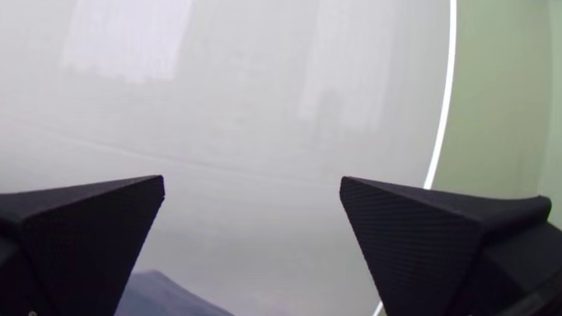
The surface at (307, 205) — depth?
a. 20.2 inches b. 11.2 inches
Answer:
a. 20.2 inches
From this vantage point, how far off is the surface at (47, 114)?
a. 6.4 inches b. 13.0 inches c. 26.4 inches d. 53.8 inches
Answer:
b. 13.0 inches
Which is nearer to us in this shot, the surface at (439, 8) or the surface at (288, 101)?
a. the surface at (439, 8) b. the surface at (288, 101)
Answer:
b. the surface at (288, 101)
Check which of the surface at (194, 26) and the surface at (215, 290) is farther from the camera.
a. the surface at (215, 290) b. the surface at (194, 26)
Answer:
a. the surface at (215, 290)
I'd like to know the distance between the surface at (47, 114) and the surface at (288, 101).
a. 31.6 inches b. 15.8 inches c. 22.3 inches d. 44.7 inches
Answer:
b. 15.8 inches
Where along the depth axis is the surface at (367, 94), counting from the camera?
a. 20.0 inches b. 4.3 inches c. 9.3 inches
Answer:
a. 20.0 inches
